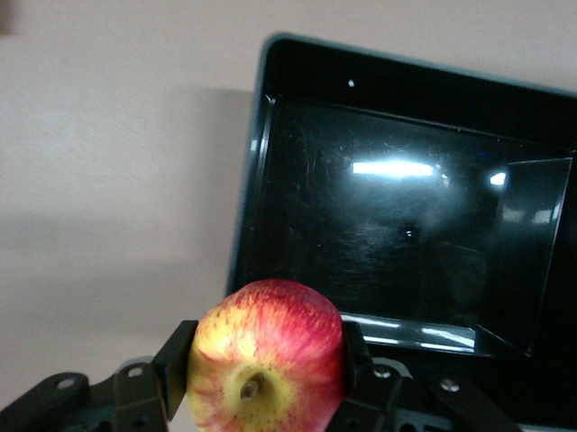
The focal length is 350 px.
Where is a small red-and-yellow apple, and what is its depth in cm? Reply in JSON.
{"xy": [266, 355], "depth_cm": 12.3}
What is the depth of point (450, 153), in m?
0.330
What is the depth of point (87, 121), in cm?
30.6
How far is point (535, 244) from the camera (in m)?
0.346
